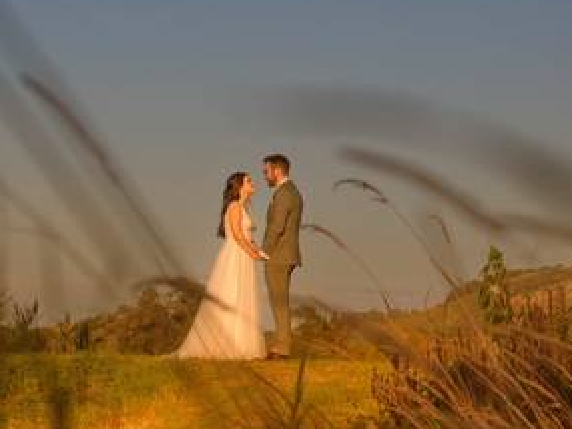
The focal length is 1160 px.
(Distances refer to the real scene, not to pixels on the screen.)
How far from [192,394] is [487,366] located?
9.16ft

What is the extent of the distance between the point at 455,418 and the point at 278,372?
8561 millimetres

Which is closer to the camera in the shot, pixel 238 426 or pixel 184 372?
pixel 184 372

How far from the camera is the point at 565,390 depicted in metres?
4.83

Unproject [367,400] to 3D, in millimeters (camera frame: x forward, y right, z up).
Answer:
(10279, 707, -1614)

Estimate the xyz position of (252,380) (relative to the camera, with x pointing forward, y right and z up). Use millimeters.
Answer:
(2752, -81, -389)

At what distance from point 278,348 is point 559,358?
484 inches

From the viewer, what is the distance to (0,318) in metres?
1.08

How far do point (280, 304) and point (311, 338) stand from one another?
1369 centimetres

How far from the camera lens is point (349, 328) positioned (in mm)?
1964

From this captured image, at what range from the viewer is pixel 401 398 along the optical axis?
5.02 meters

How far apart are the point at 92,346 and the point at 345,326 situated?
1613cm

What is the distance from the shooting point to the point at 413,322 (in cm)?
415

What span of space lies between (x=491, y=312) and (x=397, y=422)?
5.33 feet

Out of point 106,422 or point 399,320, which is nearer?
point 399,320

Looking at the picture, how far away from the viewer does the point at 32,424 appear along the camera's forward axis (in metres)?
10.6

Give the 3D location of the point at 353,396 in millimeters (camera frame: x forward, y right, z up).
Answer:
(10421, 594, -1602)

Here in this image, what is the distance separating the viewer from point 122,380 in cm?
1218

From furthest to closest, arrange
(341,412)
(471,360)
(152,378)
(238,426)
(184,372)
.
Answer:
(152,378) → (341,412) → (471,360) → (238,426) → (184,372)

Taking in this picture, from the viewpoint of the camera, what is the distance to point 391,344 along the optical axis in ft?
5.29

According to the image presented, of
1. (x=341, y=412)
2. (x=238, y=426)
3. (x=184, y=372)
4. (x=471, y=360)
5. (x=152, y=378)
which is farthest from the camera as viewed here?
(x=152, y=378)

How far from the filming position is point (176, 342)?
59.6 feet
